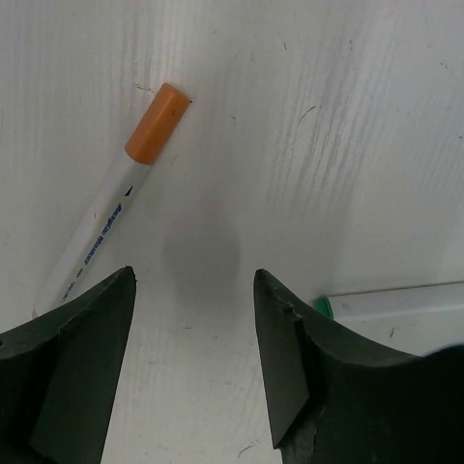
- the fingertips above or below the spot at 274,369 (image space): Above.
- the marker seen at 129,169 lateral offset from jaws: 3 cm left.
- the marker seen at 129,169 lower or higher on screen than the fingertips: Higher.
